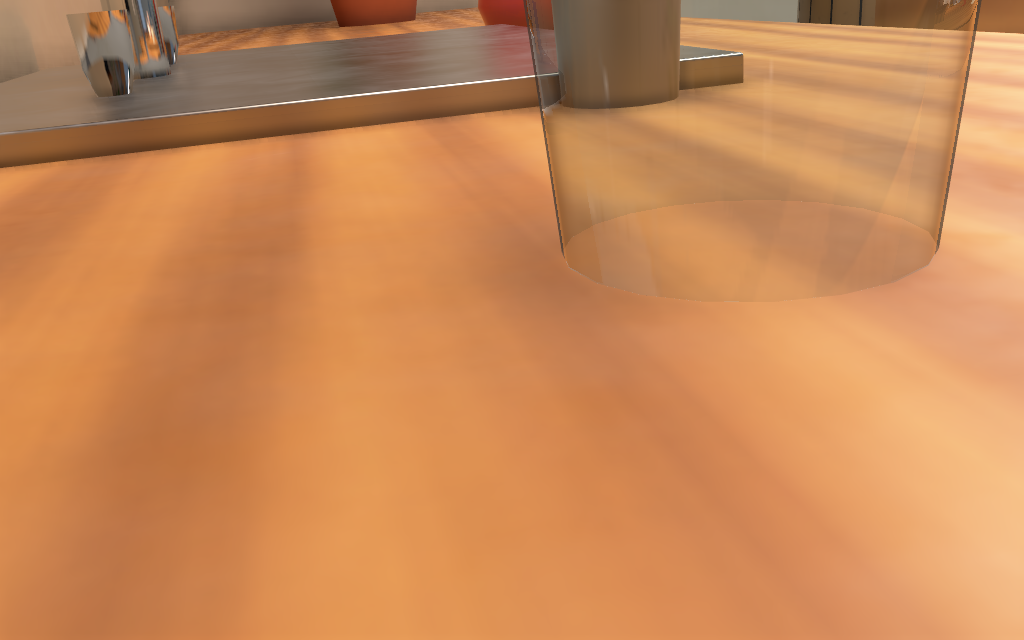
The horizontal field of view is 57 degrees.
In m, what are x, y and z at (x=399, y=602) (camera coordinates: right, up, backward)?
(-0.012, -0.029, -0.097)

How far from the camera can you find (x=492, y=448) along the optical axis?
12.7 centimetres

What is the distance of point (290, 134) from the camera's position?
0.430 meters

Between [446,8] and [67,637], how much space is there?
2195 mm

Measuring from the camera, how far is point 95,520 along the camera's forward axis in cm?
11.8

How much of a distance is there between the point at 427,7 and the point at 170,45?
1.472 metres

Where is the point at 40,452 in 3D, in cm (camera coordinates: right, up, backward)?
(-6.9, -1.9, -13.7)

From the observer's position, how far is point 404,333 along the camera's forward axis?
172mm

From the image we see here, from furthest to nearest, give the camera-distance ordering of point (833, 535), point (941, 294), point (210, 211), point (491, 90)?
point (491, 90)
point (210, 211)
point (941, 294)
point (833, 535)

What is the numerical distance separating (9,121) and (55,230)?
0.666ft

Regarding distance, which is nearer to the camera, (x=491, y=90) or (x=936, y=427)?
(x=936, y=427)

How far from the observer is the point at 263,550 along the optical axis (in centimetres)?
10.8

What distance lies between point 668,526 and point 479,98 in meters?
0.364

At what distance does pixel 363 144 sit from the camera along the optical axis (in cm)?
38.5

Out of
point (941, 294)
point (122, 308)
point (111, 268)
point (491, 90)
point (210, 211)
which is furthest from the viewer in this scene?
point (491, 90)

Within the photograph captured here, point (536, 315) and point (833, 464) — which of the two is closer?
point (833, 464)

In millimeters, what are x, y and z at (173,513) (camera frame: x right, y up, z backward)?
(-42, -24, -118)

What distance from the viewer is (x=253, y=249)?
238mm

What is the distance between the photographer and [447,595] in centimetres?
9.7

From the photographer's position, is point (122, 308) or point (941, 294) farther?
point (122, 308)

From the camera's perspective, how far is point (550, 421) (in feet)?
0.437

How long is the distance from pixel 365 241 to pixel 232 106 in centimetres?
22.0

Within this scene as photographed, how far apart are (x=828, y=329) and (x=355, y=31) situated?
55.30 inches
